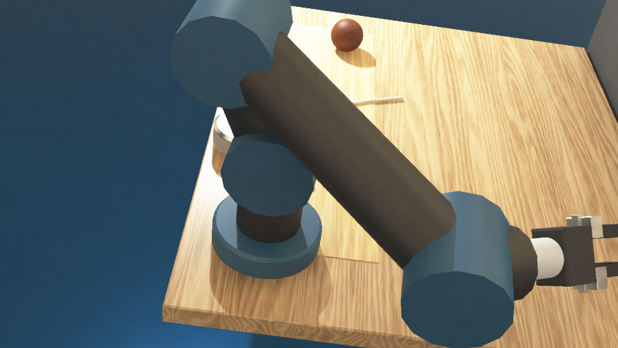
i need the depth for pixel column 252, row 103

75.8cm

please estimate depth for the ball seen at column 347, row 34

130.8cm

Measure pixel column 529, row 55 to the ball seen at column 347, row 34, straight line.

36.4cm

